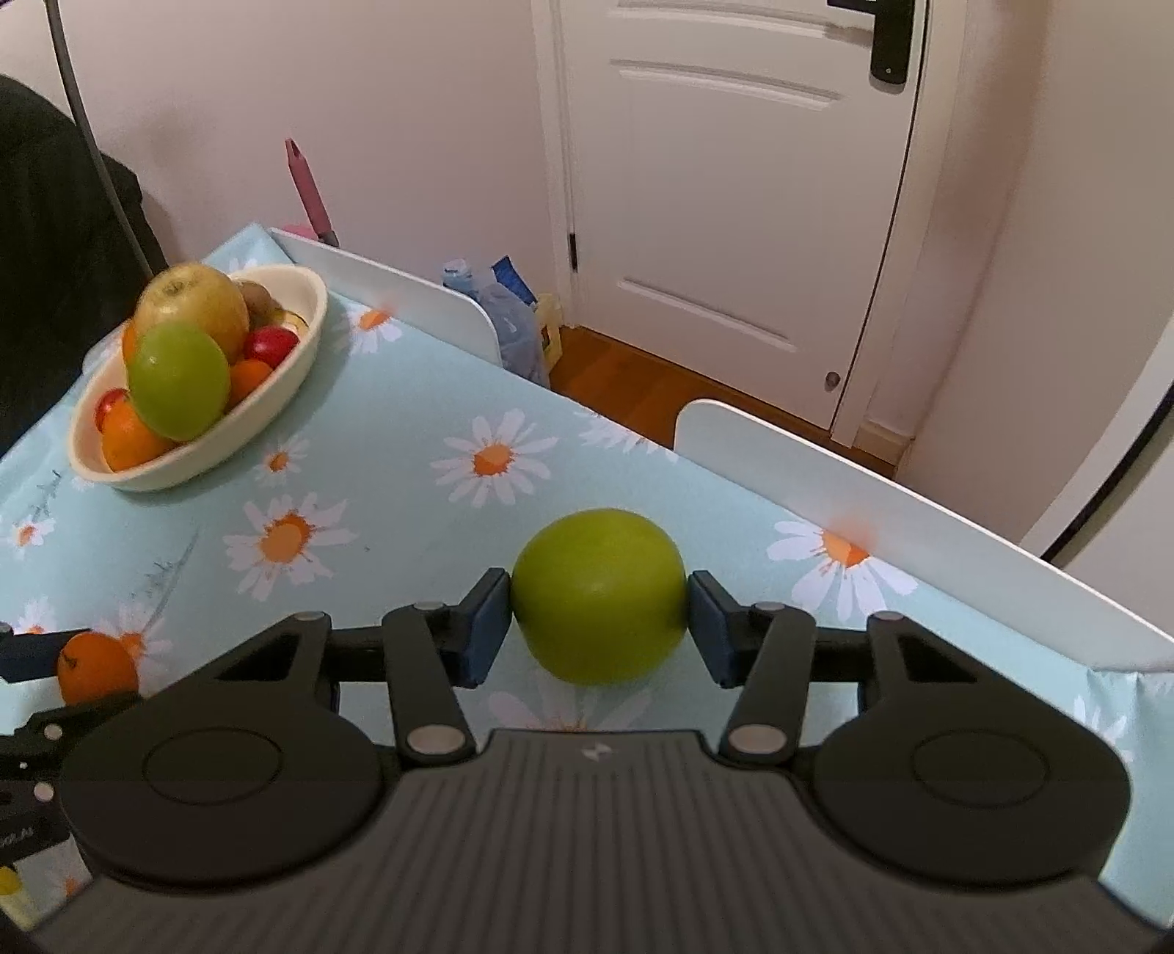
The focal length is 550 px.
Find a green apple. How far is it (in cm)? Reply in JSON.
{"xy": [600, 596], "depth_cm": 12.5}
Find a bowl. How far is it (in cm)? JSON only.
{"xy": [294, 368], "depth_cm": 24.7}
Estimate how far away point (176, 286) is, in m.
0.220
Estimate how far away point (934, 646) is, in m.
0.073
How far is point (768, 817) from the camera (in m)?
0.043
